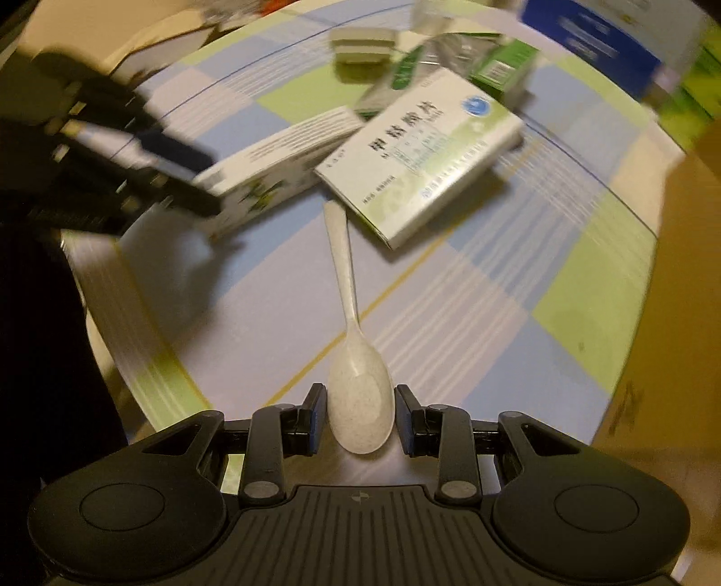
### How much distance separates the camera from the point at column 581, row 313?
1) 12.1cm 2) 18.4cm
2

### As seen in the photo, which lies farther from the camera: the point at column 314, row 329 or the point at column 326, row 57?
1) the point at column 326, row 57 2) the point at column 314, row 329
1

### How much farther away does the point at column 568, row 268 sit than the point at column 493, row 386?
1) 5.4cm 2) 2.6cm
2

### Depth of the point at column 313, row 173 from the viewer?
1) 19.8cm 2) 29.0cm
1

